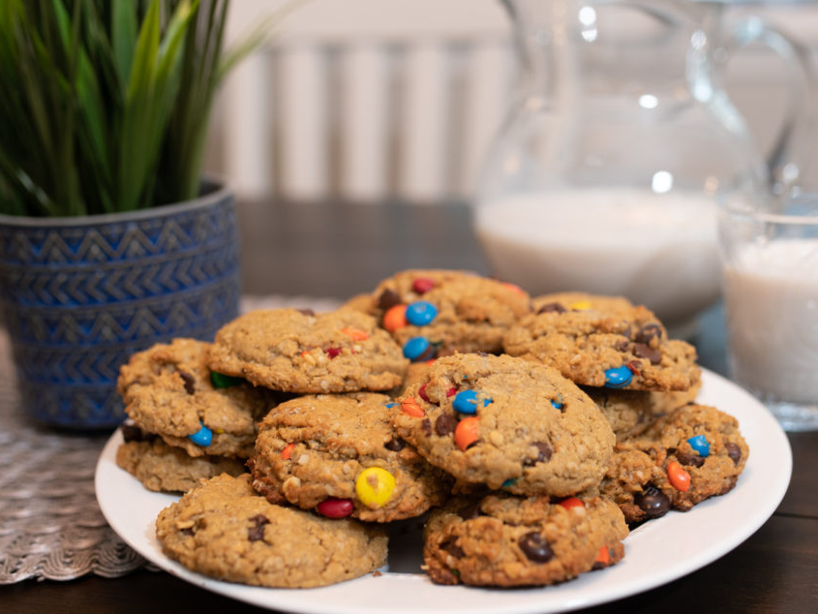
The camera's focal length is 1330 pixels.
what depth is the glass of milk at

24 inches

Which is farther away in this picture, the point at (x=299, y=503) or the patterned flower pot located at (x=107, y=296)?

the patterned flower pot located at (x=107, y=296)

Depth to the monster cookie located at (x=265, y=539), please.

18 inches

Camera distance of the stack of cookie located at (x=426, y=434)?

18 inches

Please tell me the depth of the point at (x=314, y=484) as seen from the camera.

19 inches

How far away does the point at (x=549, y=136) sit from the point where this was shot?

28 inches

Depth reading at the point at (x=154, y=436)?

21 inches

